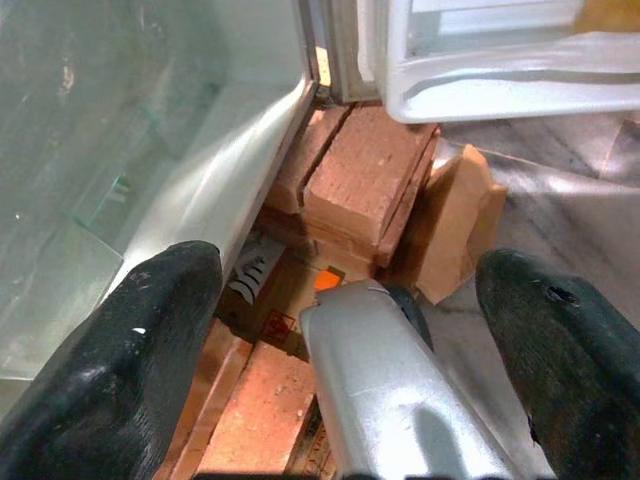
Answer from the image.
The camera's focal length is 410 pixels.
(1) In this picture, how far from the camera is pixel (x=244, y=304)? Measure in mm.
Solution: 601 millimetres
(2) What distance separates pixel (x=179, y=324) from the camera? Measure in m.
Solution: 0.074 metres
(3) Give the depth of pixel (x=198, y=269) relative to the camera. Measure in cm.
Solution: 8.5 centimetres
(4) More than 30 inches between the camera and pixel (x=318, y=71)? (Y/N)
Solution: N
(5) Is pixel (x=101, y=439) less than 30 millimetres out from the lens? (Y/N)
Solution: N
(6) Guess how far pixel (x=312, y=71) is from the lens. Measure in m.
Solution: 0.435 metres
